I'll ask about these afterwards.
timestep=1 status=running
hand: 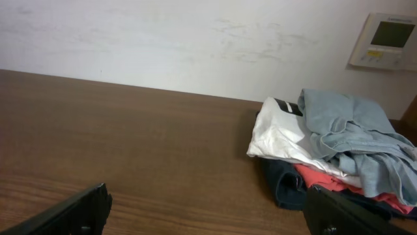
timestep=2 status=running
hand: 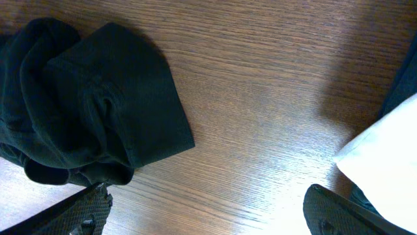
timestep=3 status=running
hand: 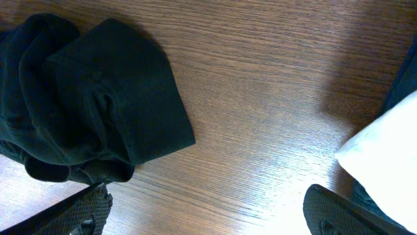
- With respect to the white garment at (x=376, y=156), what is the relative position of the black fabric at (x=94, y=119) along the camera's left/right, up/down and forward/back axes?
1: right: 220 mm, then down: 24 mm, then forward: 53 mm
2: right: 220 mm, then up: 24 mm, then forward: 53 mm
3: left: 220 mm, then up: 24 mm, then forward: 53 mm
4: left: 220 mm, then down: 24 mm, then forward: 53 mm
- 3
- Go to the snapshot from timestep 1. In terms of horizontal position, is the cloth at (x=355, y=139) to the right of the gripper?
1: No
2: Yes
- 2
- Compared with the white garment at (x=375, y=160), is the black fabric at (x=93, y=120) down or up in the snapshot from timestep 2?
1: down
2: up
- 2
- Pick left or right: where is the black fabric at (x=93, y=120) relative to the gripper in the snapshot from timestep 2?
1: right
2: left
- 2
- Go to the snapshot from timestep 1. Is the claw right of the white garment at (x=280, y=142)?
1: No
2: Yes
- 1
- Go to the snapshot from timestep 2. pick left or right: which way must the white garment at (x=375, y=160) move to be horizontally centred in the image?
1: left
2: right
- 1
